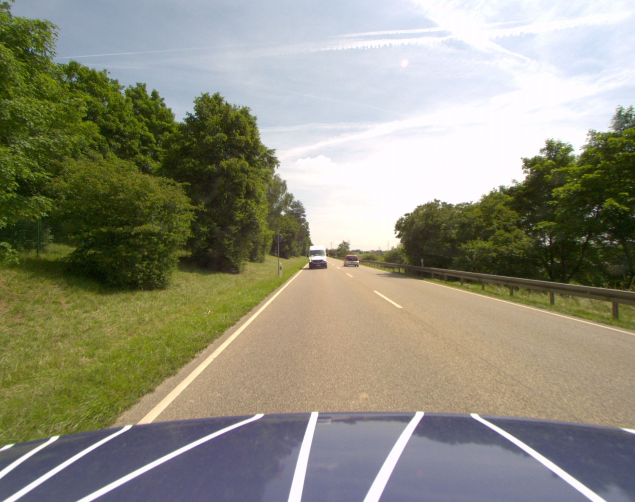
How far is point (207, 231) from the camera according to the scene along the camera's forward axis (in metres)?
20.8

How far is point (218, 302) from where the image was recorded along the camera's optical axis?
37.0ft

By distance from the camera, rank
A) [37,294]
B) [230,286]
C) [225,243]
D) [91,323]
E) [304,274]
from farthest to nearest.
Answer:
[304,274], [225,243], [230,286], [37,294], [91,323]

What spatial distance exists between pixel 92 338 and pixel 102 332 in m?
0.41

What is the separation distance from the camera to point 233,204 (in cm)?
2381

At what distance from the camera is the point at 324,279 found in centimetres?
2055

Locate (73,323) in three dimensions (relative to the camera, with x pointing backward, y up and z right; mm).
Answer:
(-8227, -1936, -6528)

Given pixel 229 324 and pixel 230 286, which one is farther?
pixel 230 286

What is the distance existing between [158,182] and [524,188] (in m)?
24.2

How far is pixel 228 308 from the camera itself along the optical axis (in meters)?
9.65

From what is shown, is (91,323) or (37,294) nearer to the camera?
(91,323)

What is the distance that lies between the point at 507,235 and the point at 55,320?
21401 mm

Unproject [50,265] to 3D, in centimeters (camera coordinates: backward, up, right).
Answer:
(-1253, -60, -1085)

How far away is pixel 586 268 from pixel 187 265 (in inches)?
1163

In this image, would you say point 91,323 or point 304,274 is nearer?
point 91,323

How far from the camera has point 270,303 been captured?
430 inches

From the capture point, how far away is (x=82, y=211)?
11.2 metres

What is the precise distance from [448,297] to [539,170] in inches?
658

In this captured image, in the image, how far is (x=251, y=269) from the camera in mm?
30953

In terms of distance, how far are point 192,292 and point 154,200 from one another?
15.6ft

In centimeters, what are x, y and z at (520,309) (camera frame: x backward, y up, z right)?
(-970, -181, 630)

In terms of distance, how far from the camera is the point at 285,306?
33.4 ft

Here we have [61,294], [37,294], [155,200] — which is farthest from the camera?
[155,200]
